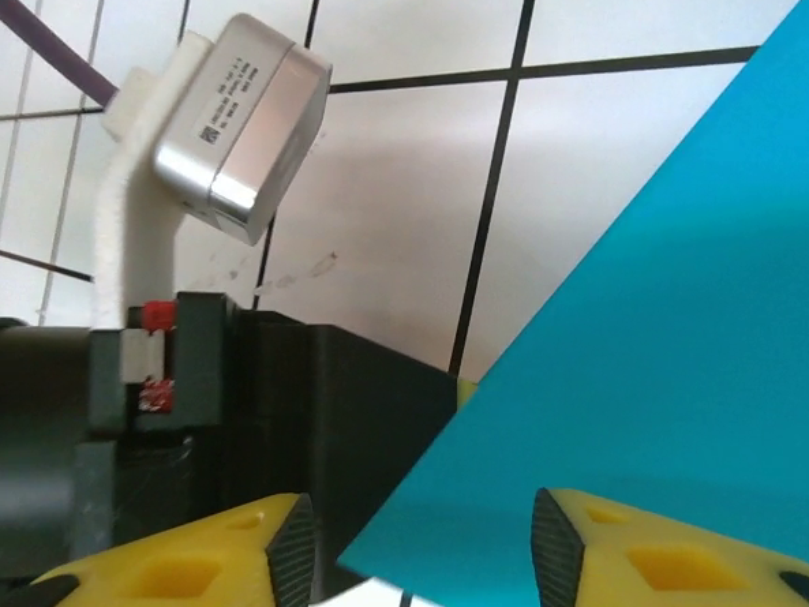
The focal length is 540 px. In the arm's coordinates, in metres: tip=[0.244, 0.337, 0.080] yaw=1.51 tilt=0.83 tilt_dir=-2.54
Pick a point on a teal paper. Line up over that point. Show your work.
Teal paper: at (674, 386)
Going straight down, the gripper lands at: (551, 479)
Offset right in the image ≈ 0.032 m
Offset up in the image ≈ 0.023 m
Image right, in the arm's axes = (cos(yaw), sin(yaw)) = (cos(1.51), sin(1.51)) = (0.061, 0.998)
Image up, in the arm's axes = (-sin(yaw), cos(yaw)) = (-0.998, 0.061)
Move = offset right × image right + offset up × image up = 0.032 × (0.061, 0.998) + 0.023 × (-0.998, 0.061) = (-0.021, 0.033) m
Target = tip + move = (0.244, 0.337) + (-0.021, 0.033) = (0.223, 0.370) m
Distance to move = √((-0.021)² + 0.033²) = 0.039 m
Lined up before the move (within 0.02 m)? 0.039 ≥ 0.02, so no
